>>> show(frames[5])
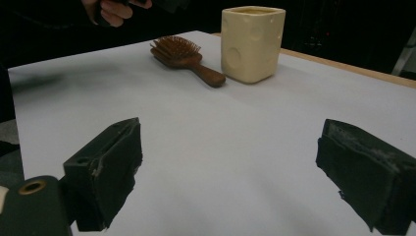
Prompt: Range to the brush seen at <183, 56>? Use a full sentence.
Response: The distance from the camera to the brush seen at <183, 56> is 424 millimetres.

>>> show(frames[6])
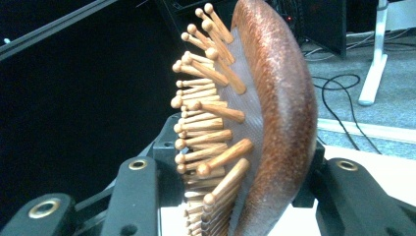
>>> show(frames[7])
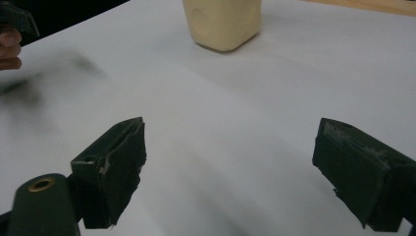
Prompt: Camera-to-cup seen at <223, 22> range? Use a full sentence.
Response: The camera's distance to the cup seen at <223, 22> comes out to 246 millimetres.

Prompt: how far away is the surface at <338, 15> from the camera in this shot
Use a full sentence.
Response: The picture puts the surface at <338, 15> at a depth of 297 millimetres.

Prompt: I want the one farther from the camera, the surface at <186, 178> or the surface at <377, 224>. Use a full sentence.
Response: Looking at the surface at <186, 178> and the surface at <377, 224>, the one further back is the surface at <186, 178>.

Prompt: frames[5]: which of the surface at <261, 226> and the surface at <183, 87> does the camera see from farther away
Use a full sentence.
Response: Between the surface at <183, 87> and the surface at <261, 226>, the one that lies farther from the camera is the surface at <183, 87>.

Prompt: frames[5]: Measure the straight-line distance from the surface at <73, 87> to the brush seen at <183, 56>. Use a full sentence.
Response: The Euclidean distance from the surface at <73, 87> to the brush seen at <183, 56> measures 208 millimetres.

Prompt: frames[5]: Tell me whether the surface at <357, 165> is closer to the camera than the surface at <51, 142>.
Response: yes

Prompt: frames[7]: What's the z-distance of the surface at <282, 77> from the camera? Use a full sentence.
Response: The range from the camera to the surface at <282, 77> is 231 millimetres.

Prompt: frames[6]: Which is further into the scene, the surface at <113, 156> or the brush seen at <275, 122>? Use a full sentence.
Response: Of the surface at <113, 156> and the brush seen at <275, 122>, the more distant from the viewpoint is the surface at <113, 156>.

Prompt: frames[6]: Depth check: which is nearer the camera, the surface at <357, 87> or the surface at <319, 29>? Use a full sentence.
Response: Measured from the camera, the closer of the surface at <357, 87> and the surface at <319, 29> is the surface at <357, 87>.

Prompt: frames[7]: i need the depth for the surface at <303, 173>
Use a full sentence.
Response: The distance from the camera to the surface at <303, 173> is 155 millimetres.

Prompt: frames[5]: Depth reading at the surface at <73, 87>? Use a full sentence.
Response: The camera's distance to the surface at <73, 87> comes out to 373 millimetres.

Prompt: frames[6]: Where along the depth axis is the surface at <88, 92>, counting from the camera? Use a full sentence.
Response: The camera sees the surface at <88, 92> at a depth of 1032 millimetres.

